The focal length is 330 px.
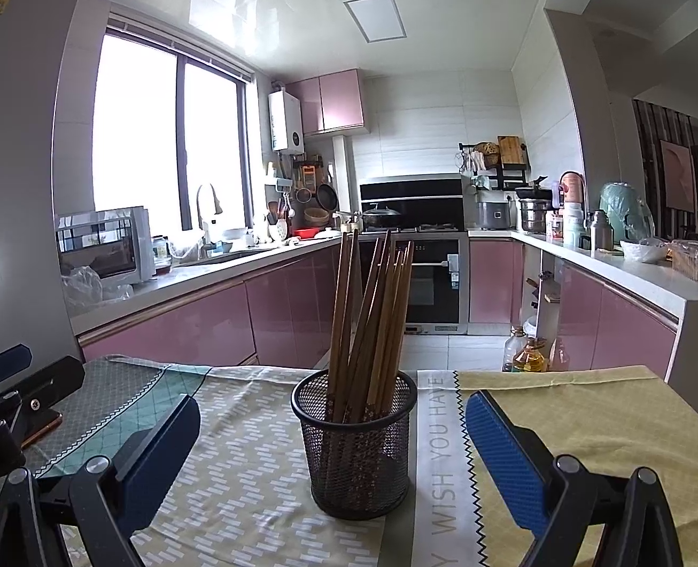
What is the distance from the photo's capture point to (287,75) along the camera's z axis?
2428 millimetres

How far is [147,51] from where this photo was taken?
4.172 feet

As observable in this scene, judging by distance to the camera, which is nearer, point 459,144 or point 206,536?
point 206,536

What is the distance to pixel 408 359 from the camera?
207.3 cm

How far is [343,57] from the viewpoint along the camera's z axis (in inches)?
87.08

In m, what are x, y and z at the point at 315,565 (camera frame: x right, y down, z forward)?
(-0.019, 0.187, 0.158)

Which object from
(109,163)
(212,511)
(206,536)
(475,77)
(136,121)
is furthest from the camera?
(475,77)

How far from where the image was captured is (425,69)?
2.436 m

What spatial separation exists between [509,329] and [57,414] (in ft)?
8.390

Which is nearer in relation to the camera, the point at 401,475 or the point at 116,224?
the point at 401,475

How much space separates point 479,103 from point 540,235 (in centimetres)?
147.1

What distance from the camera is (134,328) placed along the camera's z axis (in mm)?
702

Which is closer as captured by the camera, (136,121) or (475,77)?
(136,121)

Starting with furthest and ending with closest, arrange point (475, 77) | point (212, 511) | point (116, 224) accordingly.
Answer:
1. point (475, 77)
2. point (116, 224)
3. point (212, 511)

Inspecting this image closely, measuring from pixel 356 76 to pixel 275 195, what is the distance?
1.281 m

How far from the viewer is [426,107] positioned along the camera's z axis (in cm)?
259.2

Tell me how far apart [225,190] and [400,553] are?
2.369 meters

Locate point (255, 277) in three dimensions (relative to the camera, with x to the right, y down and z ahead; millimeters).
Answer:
(-377, -26, 1296)

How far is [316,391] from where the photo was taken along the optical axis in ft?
0.808

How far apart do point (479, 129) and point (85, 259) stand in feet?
9.546

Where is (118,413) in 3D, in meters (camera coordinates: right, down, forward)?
(-0.307, 0.170, 0.333)

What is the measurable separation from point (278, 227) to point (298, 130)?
3.067ft

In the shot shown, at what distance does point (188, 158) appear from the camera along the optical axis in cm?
176.8
